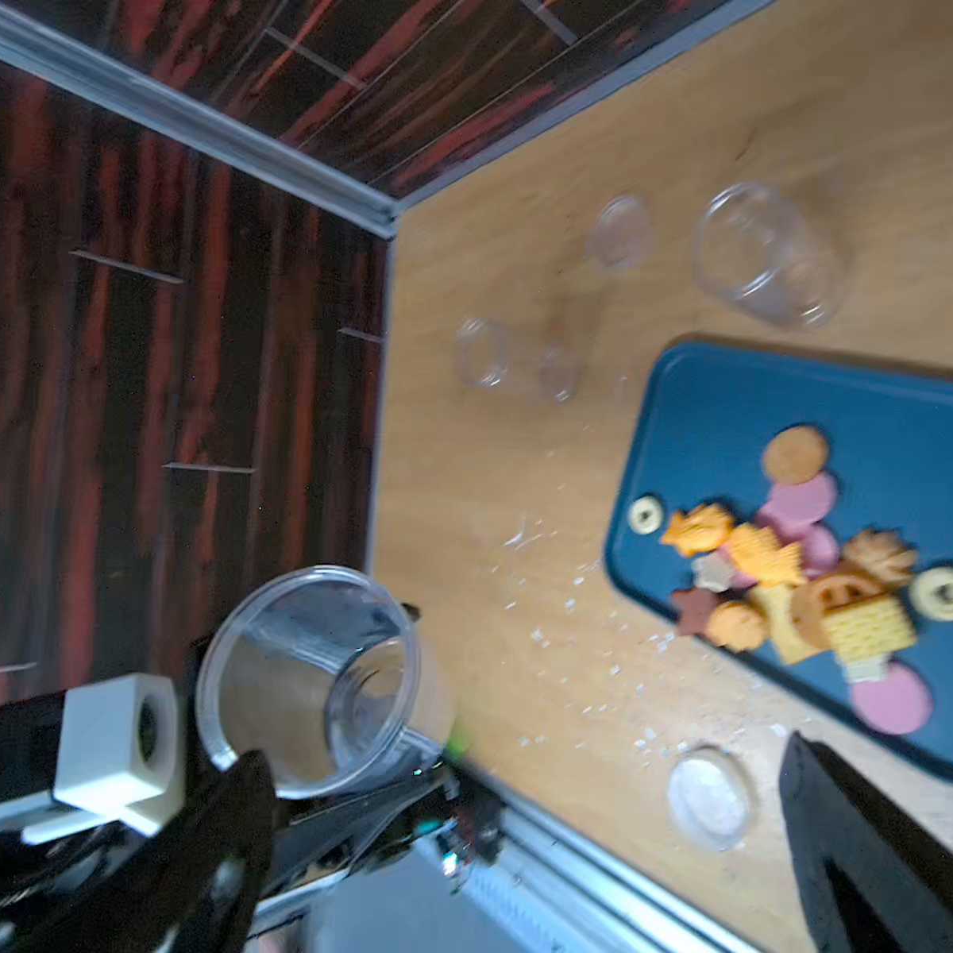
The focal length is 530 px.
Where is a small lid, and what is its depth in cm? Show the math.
Location: (711, 802)
Endpoints: (687, 838), (733, 758)
Apparent span = sqrt((733 - 687)^2 + (838 - 758)^2) = 92 px
Physical span ≈ 7.8 cm
Depth = focal length * physical span / apparent span = 530 * 7.8 / 92 = 44.9 cm
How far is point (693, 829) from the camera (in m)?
0.439
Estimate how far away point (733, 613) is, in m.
0.402
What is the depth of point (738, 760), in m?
0.420
